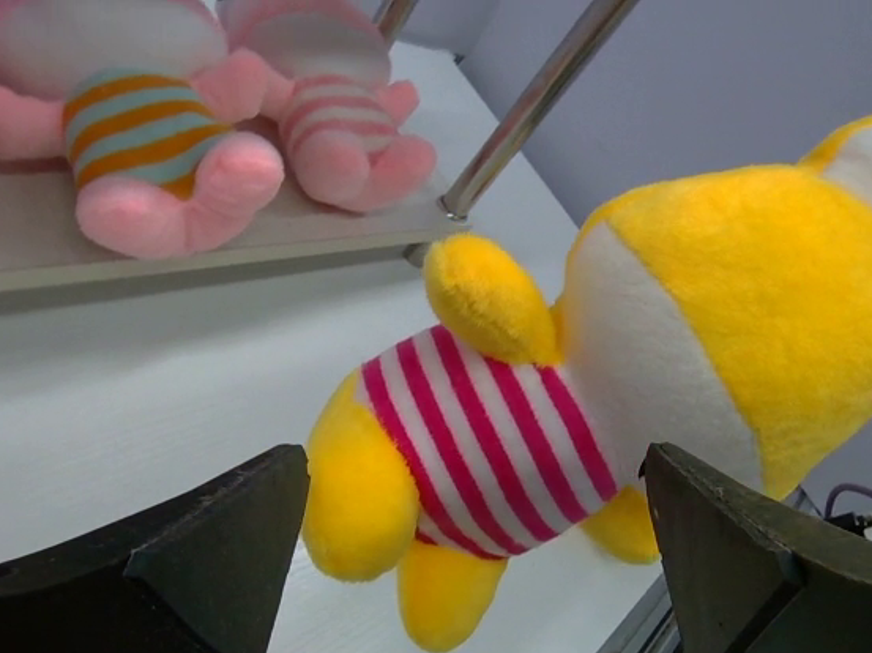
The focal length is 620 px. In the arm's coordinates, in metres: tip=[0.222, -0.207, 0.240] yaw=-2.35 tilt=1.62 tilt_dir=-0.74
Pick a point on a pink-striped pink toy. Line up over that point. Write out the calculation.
Pink-striped pink toy: pixel (335, 104)
Going straight down, the gripper lands at: (421, 501)
Gap right in the image ≈ -0.056 m
Gap up in the image ≈ 0.311 m
Image right, in the arm's axes = (cos(yaw), sin(yaw)) = (cos(-2.35), sin(-2.35)) = (-0.703, -0.711)
Image up, in the arm's axes = (-sin(yaw), cos(yaw)) = (0.711, -0.703)
Move = gap right × image right + gap up × image up = -0.056 × (-0.703, -0.711) + 0.311 × (0.711, -0.703) = (0.260, -0.179) m
Target = tip + move = (0.222, -0.207) + (0.260, -0.179) = (0.482, -0.386) m
Length of the move = √(0.260² + (-0.179)²) = 0.316 m
Lined up already (within 0.02 m)? 0.316 ≥ 0.02, so no
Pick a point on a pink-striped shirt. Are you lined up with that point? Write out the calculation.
Pink-striped shirt: pixel (492, 436)
Going straight down, the gripper lands at: (421, 501)
Gap right in the image ≈ 0.009 m
Gap up in the image ≈ 0.013 m
Image right, in the arm's axes = (cos(yaw), sin(yaw)) = (cos(-2.35), sin(-2.35)) = (-0.703, -0.711)
Image up, in the arm's axes = (-sin(yaw), cos(yaw)) = (0.711, -0.703)
Move = gap right × image right + gap up × image up = 0.009 × (-0.703, -0.711) + 0.013 × (0.711, -0.703) = (0.003, -0.016) m
Target = tip + move = (0.222, -0.207) + (0.003, -0.016) = (0.225, -0.223) m
Length of the move = √(0.003² + (-0.016)²) = 0.016 m
Lined up (within 0.02 m)? 0.016 < 0.02, so yes
